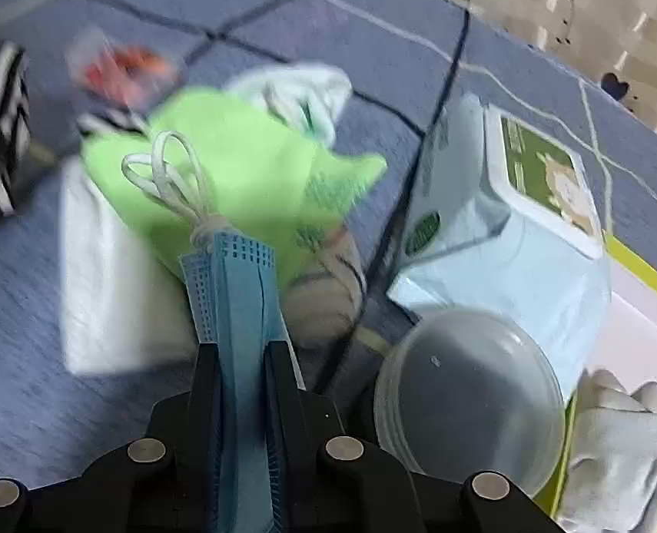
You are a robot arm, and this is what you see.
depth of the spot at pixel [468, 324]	15 cm
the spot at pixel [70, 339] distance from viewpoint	15 cm
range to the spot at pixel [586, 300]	18 cm
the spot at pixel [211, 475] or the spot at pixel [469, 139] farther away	The spot at pixel [469, 139]
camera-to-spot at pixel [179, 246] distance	17 cm
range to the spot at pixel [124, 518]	6 cm
